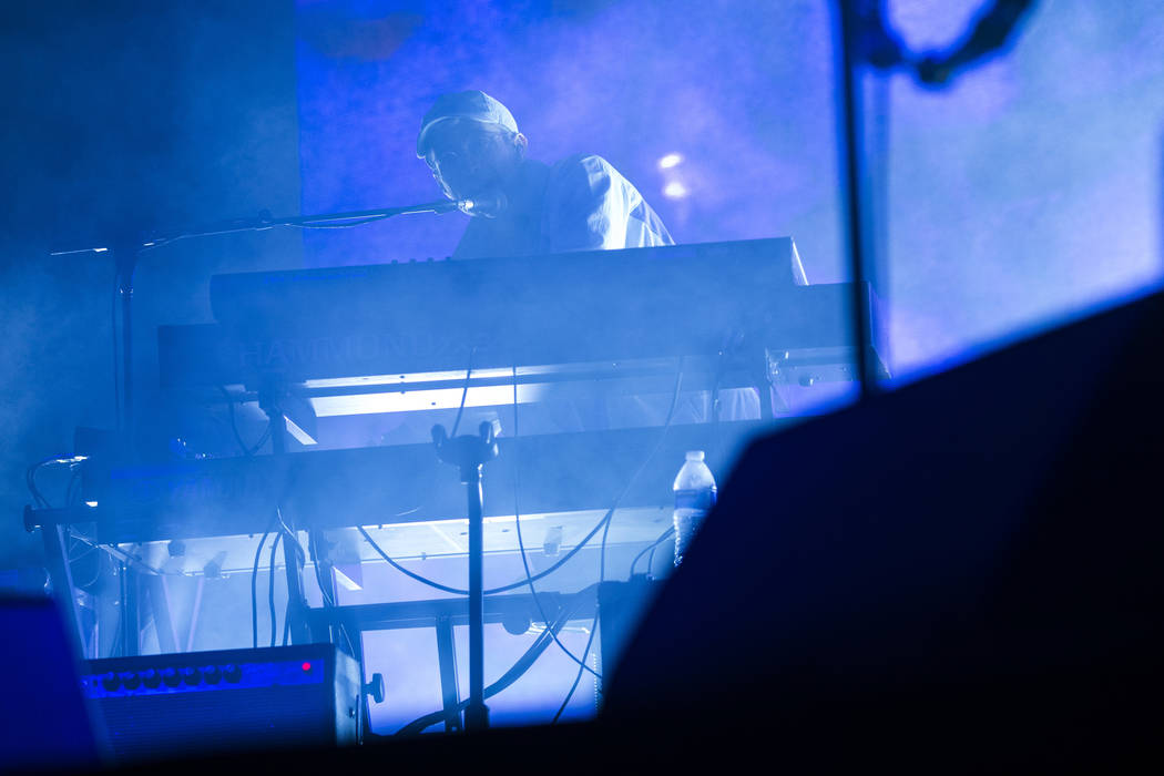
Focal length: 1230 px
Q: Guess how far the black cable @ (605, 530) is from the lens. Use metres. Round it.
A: 2.0 m.
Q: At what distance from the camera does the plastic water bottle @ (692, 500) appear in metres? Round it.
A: 2.0 m.
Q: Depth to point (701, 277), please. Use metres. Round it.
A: 2.1 m.
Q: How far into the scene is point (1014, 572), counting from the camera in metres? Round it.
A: 1.1 m.
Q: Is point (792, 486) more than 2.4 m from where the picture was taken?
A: Nope.
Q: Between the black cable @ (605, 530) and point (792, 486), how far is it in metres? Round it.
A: 0.7 m.
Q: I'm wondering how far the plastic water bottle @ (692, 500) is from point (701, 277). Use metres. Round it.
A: 0.4 m.
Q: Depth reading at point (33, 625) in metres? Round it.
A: 1.1 m.
